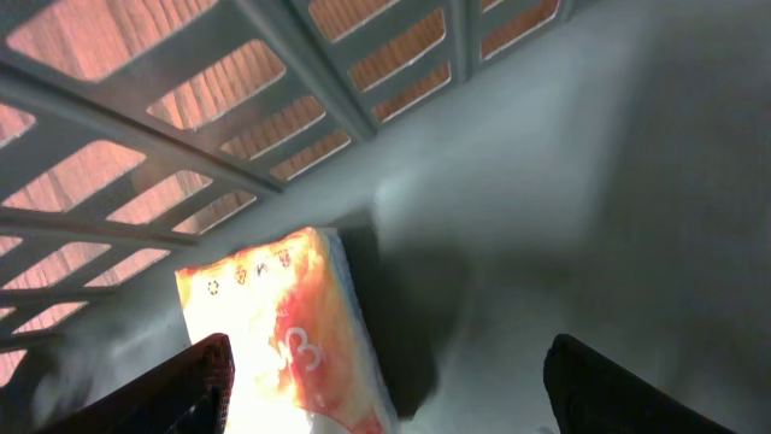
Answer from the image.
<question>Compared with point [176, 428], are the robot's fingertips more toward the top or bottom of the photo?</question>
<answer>The robot's fingertips are closer to the top edge than point [176, 428].</answer>
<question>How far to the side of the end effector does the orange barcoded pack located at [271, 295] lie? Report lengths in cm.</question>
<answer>Around 3.3 cm left.</answer>
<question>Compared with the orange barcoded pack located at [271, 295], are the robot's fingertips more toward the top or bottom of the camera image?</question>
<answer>The robot's fingertips are nearer the bottom of the camera image than the orange barcoded pack located at [271, 295].</answer>
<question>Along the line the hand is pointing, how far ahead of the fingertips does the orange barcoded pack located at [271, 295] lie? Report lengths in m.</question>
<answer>Still 0.023 m.</answer>
